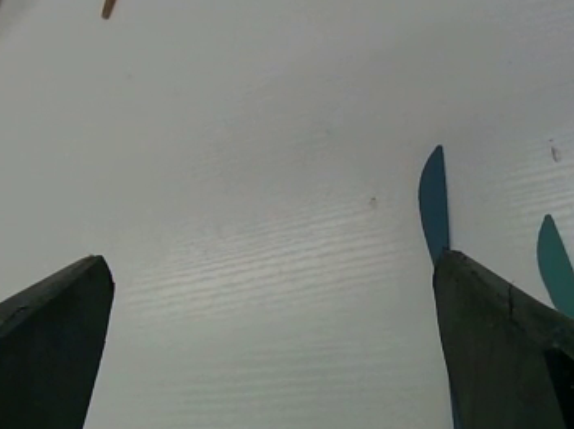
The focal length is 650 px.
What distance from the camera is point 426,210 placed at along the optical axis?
32.8 cm

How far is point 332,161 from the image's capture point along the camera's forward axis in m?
0.349

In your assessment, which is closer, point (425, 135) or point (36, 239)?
point (425, 135)

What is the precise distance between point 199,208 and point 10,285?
14.4cm

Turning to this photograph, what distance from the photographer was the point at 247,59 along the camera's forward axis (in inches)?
14.76

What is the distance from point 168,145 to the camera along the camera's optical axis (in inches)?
15.28

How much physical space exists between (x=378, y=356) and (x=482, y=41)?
17.1cm

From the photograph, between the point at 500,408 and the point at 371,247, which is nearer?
the point at 500,408

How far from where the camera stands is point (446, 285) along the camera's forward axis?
0.458 ft

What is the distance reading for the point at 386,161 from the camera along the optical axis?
339 millimetres

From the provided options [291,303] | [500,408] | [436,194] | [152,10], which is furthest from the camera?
[152,10]

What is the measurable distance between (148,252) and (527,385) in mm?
316

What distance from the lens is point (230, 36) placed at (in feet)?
1.249

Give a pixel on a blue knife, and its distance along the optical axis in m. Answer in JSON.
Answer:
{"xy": [433, 203], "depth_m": 0.327}

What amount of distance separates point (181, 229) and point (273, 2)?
14.5 cm

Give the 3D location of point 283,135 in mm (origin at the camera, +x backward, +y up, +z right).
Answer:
(-362, 45, -2)

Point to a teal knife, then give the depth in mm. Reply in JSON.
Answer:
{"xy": [561, 273], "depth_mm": 302}

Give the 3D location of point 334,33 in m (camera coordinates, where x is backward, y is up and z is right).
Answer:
(-0.357, 0.102, 0.027)

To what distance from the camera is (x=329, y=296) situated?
34.2 centimetres
